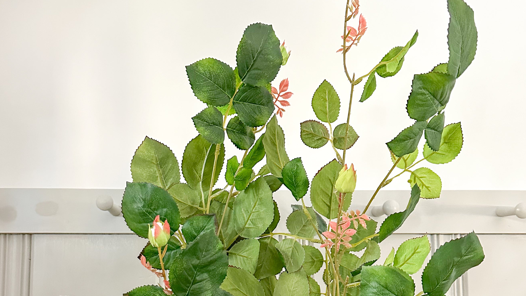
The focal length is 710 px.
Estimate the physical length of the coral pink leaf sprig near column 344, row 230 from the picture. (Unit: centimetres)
Around 4.8 cm long.
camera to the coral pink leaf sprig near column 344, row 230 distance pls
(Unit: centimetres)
66.2 cm from the camera.
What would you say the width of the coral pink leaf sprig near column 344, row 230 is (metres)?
It's about 0.030 m across.
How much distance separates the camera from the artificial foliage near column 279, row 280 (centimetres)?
69.5 cm.
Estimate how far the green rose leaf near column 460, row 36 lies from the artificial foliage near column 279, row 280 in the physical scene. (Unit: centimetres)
Around 27.7 cm.
